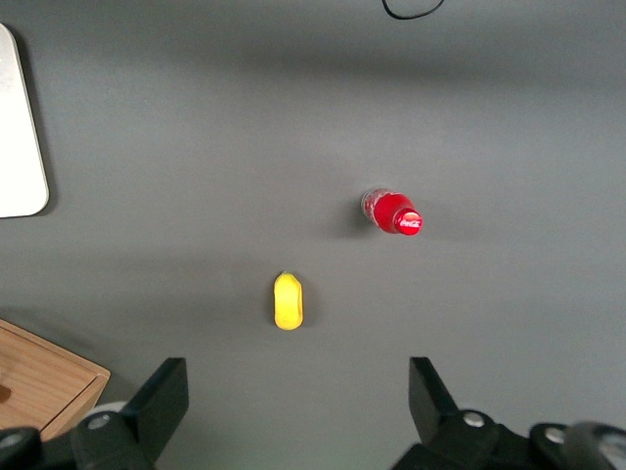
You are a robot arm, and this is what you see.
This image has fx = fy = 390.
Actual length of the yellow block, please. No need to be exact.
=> I'd say 85 mm.
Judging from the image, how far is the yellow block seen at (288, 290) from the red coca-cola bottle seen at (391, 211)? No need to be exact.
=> roughly 203 mm
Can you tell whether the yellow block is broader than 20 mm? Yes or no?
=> Yes
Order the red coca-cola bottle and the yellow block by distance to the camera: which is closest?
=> Looks like the red coca-cola bottle.
